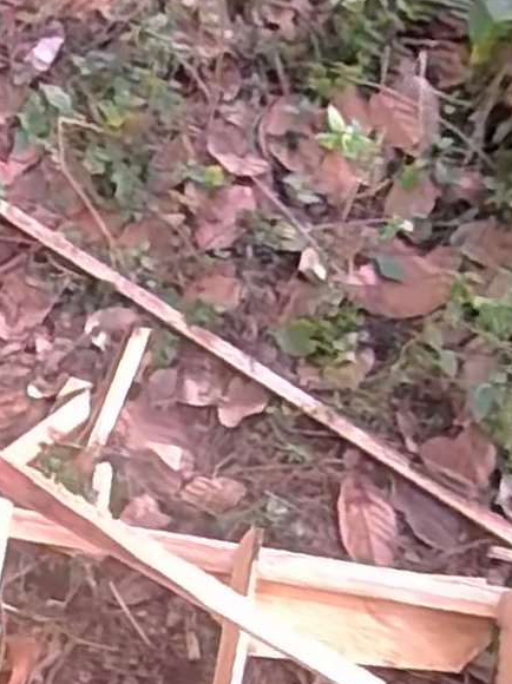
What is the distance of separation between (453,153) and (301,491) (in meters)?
0.525

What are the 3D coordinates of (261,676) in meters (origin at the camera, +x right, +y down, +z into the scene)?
(0.007, 0.371, 1.002)

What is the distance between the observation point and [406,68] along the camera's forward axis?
55.89 inches

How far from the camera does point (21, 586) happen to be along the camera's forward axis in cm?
102.2

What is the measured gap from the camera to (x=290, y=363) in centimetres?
118.7

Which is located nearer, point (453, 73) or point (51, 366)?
point (51, 366)

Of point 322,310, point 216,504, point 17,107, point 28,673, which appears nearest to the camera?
point 28,673

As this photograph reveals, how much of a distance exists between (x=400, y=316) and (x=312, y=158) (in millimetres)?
269

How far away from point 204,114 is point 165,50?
0.113 meters

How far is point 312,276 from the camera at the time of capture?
1.256 meters

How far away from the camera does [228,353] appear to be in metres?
1.184

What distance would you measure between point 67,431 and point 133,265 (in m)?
0.249

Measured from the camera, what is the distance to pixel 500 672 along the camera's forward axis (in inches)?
39.90

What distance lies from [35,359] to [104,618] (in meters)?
0.359

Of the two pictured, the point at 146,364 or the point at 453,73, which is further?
the point at 453,73

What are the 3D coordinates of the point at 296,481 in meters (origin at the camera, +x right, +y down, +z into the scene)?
(0.048, 0.168, 1.113)

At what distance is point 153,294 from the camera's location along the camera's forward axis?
3.981 feet

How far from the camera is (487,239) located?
1.318 m

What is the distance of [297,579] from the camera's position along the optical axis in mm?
1040

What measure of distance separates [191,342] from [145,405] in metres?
0.101

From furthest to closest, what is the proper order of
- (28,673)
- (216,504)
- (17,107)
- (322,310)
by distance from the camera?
(17,107), (322,310), (216,504), (28,673)

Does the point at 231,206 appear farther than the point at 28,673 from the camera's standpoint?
Yes

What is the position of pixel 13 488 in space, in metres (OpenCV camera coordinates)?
(-0.155, 0.094, 0.575)
